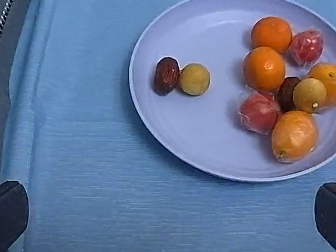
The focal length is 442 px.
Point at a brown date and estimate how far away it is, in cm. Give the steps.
Pixel: (165, 75)
Edge pixels: (163, 94), (169, 57)
Apparent size = sqrt((169 - 163)^2 + (94 - 57)^2) = 37 px
Actual size ≈ 3.1 cm
Distance = focal length * actual size / apparent size = 442 * 3.1 / 37 = 37.0 cm
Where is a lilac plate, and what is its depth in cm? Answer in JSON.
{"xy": [188, 122], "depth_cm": 35.0}
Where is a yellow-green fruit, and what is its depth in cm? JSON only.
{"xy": [194, 79], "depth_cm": 35.8}
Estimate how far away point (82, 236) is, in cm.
29.3
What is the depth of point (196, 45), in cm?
39.6
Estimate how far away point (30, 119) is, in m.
0.346
